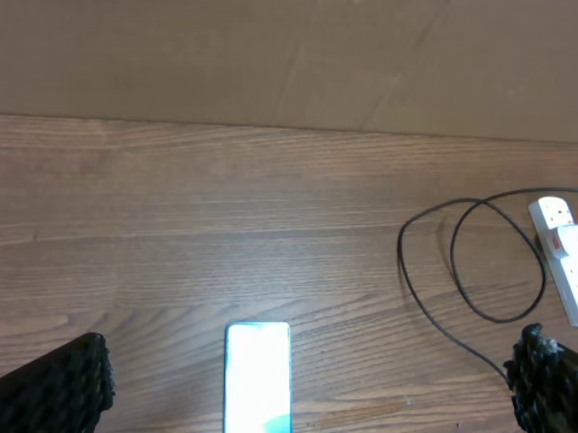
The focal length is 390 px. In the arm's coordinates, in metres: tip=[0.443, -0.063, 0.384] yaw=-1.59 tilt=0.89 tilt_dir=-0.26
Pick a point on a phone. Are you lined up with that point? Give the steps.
Phone: at (257, 380)
Going straight down, the gripper lands at: (201, 374)
Offset right in the image ≈ 0.062 m
Offset up in the image ≈ -0.006 m
Image right, in the arm's axes = (cos(yaw), sin(yaw)) = (cos(-1.59), sin(-1.59)) = (-0.019, -1.000)
Image up, in the arm's axes = (-sin(yaw), cos(yaw)) = (1.000, -0.019)
Move = offset right × image right + offset up × image up = 0.062 × (-0.019, -1.000) + (-0.006) × (1.000, -0.019) = (-0.007, -0.062) m
Target = tip + move = (0.443, -0.063) + (-0.007, -0.062) = (0.436, -0.125) m
Distance to move = √((-0.007)² + (-0.062)²) = 0.062 m
Lined up (within 0.02 m)? 0.062 ≥ 0.02, so no
